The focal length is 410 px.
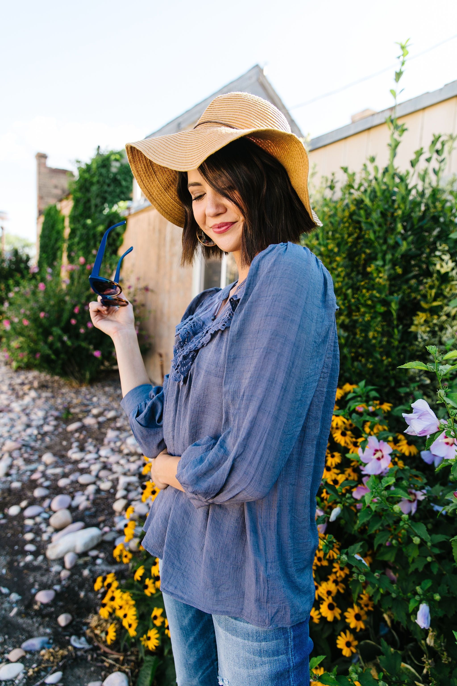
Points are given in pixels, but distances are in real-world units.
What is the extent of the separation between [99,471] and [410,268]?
305cm

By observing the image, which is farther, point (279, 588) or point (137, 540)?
point (137, 540)

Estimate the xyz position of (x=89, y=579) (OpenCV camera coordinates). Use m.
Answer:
(-0.84, 1.42, 2.45)

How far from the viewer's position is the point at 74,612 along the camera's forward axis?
2.20 meters

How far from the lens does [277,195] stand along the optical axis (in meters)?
1.03

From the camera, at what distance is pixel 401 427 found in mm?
2234

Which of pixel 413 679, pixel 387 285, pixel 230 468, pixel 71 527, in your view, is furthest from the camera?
pixel 71 527

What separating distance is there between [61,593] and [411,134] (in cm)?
375

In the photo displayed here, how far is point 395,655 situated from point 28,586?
209 centimetres

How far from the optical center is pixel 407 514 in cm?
145

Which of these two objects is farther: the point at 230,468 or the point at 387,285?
the point at 387,285

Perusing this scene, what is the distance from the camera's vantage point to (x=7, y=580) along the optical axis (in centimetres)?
242

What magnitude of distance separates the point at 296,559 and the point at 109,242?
24.1ft

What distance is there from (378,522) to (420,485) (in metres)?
0.24

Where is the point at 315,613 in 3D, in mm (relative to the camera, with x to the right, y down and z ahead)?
(317, 981, 1474)

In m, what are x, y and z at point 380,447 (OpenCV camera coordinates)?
(0.56, 0.38, 1.50)

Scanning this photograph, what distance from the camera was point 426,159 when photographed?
89.1 inches

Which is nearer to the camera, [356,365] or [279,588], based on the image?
[279,588]

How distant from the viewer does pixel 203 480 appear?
79 cm

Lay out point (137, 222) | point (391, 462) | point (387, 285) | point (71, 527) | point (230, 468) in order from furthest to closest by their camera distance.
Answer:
1. point (137, 222)
2. point (71, 527)
3. point (387, 285)
4. point (391, 462)
5. point (230, 468)

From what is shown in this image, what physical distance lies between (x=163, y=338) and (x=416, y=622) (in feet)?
15.7

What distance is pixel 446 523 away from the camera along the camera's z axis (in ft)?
4.91

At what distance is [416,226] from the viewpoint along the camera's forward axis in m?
2.27
